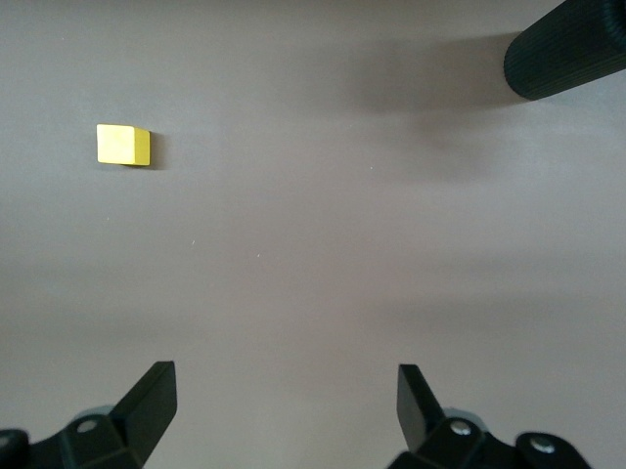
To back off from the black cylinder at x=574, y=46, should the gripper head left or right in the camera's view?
left
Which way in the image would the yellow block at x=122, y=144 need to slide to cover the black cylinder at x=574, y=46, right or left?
right
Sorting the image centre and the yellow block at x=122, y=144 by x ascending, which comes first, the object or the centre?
the object
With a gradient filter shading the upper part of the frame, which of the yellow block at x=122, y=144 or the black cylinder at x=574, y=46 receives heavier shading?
the black cylinder
